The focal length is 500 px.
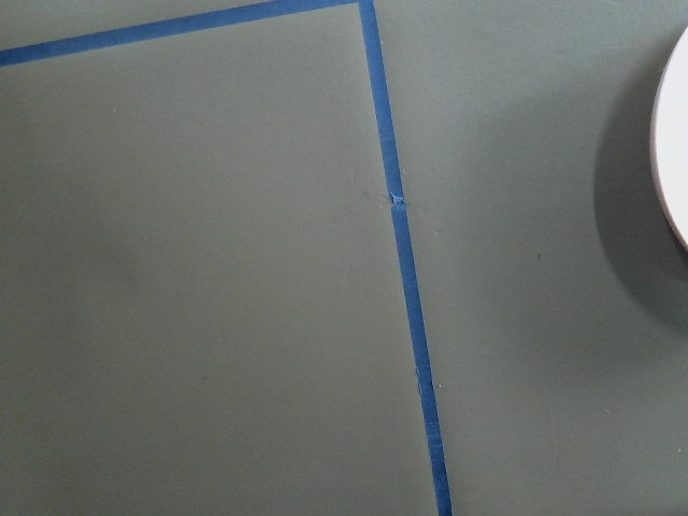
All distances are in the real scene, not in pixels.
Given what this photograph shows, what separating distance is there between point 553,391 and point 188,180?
0.940 ft

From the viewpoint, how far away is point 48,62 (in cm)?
32.2

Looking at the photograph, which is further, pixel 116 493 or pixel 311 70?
pixel 116 493

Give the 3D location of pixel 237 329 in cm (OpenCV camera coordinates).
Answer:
(-7.3, 4.7, 34.2)

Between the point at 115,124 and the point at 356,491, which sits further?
the point at 356,491

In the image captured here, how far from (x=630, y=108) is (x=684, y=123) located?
0.033 metres

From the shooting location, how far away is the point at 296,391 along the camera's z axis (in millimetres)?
346

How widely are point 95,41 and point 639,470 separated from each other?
47.0 cm

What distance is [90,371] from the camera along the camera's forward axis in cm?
34.5

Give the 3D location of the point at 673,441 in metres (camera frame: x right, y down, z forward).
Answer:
(0.232, 0.127, 0.350)

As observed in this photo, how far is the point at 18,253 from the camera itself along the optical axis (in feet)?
1.102

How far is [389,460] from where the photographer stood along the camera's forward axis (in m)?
0.351

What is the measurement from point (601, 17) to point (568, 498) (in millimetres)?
326

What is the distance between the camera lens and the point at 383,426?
1.145 feet

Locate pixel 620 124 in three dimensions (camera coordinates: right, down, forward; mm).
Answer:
(180, -89, 325)

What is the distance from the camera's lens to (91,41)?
320 millimetres

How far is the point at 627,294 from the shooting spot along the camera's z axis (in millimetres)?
338

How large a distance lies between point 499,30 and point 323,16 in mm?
113

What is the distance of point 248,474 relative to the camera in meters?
0.353

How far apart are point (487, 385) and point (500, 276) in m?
0.076

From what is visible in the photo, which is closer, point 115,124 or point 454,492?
point 115,124
